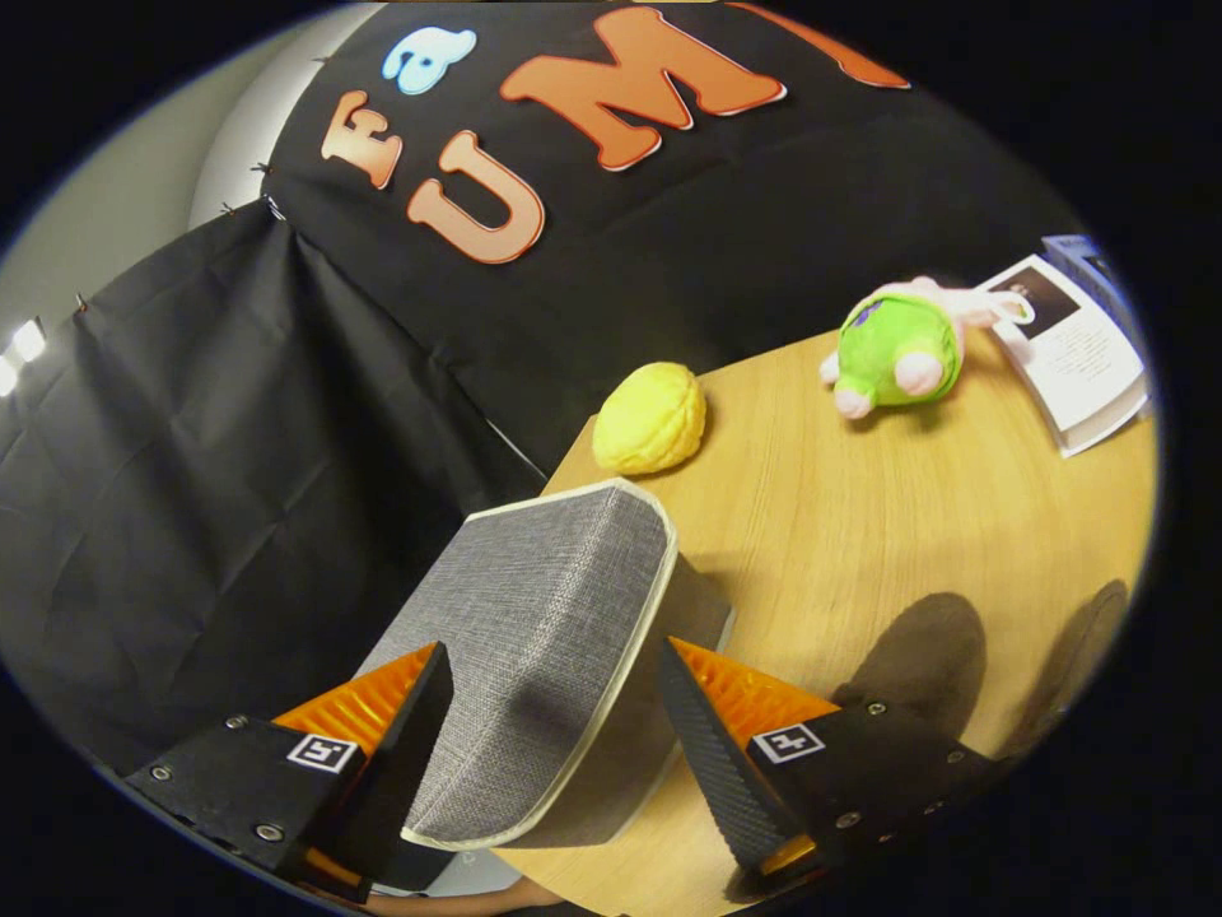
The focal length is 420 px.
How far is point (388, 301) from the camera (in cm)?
93.8
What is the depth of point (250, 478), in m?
0.73
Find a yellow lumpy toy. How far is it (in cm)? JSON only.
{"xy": [649, 417], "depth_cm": 46.5}
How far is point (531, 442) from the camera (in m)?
1.08
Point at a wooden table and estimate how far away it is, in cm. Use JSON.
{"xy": [872, 548], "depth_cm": 23.8}
